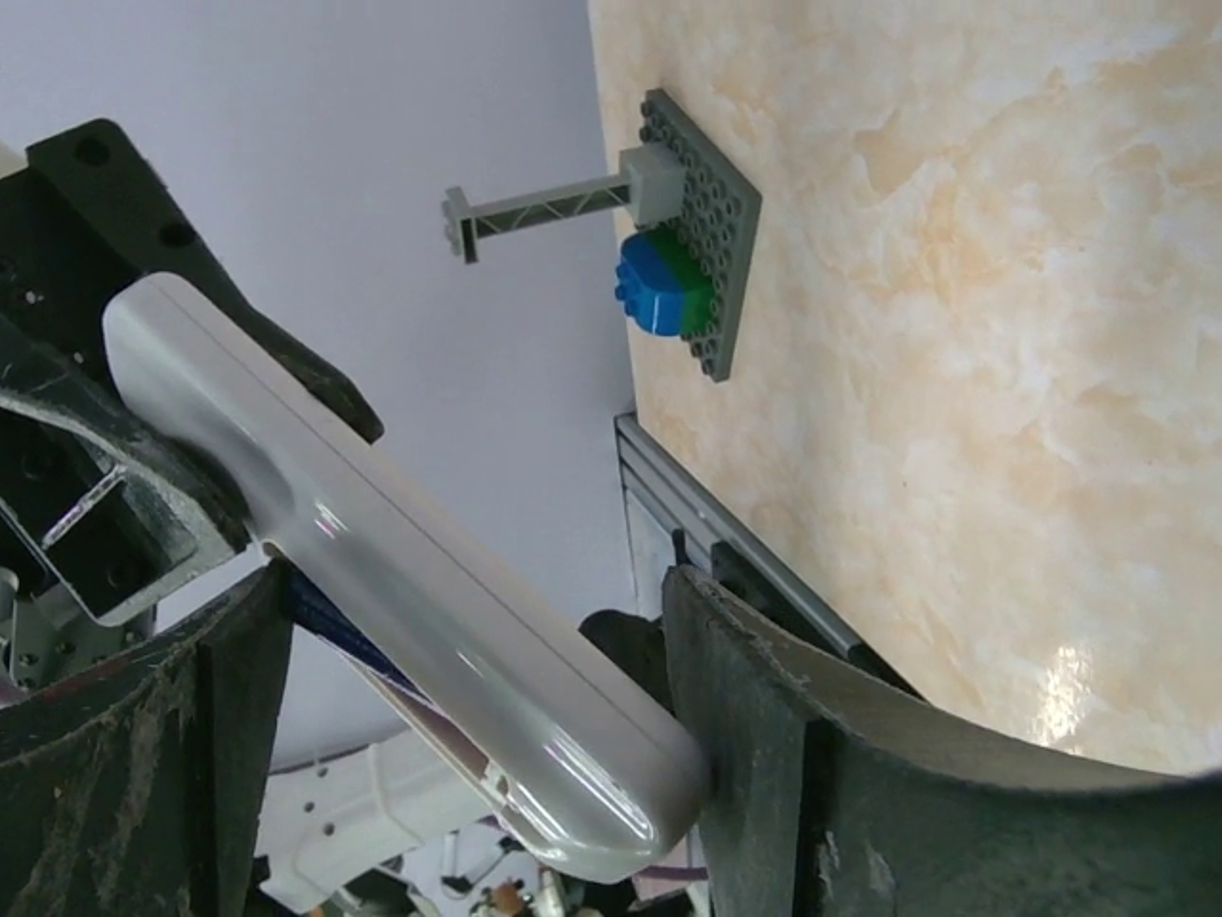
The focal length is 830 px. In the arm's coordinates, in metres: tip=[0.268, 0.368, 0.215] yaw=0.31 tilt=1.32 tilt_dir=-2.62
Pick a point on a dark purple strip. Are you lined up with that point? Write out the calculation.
Dark purple strip: pixel (321, 616)
Going straight down, the gripper lands: right of the picture
Error right in the picture ≈ 0.003 m
Error up in the picture ≈ 0.010 m
Picture right, in the arm's axes = (cos(yaw), sin(yaw)) = (cos(0.31), sin(0.31)) = (0.952, 0.305)
Picture up, in the arm's axes = (-sin(yaw), cos(yaw)) = (-0.305, 0.952)
Move = error right × picture right + error up × picture up = 0.003 × (0.952, 0.305) + 0.010 × (-0.305, 0.952) = (0.000, 0.010) m
Goal = tip + move = (0.268, 0.368) + (0.000, 0.010) = (0.268, 0.378) m
Length of the move = √(0.000² + 0.010²) = 0.010 m
Lined up (within 0.02 m)? 0.010 < 0.02, so yes
